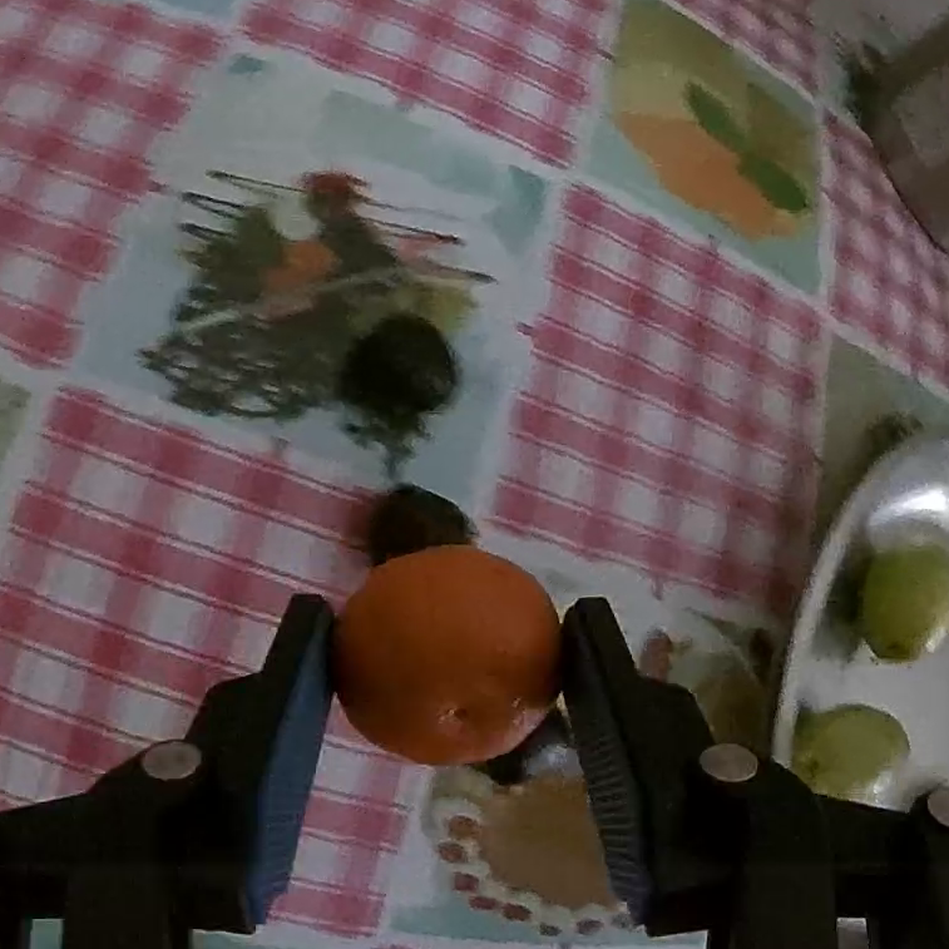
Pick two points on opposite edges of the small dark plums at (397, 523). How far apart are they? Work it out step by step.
Real span ≈ 2.5 cm
Edge pixels: (363, 531), (460, 509)
Span in the image = √((460 - 363)² + (531 - 509)²) = 99 px
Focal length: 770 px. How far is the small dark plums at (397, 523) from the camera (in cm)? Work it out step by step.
Depth = focal length × real span / span in the image = 770 × 2.5 / 99 = 19.4 cm
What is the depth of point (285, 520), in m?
0.198
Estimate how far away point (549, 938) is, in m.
0.191
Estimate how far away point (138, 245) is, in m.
0.200
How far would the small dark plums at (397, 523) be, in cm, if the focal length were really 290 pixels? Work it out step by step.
Depth = focal length × real span / span in the image = 290 × 2.5 / 99 = 7.3 cm
